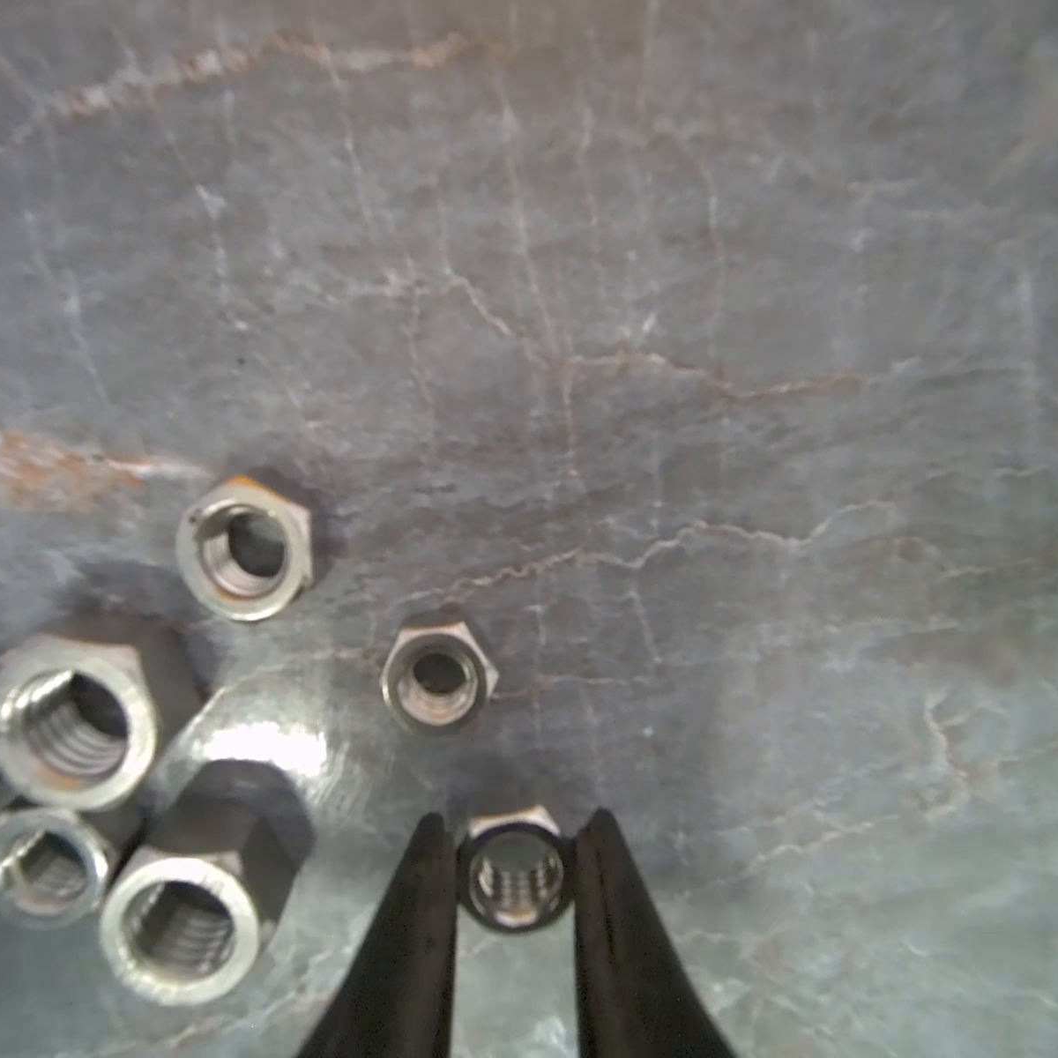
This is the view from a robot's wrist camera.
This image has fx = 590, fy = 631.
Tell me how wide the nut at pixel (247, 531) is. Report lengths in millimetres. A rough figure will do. 20
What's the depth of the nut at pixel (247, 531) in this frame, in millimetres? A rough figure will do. 90
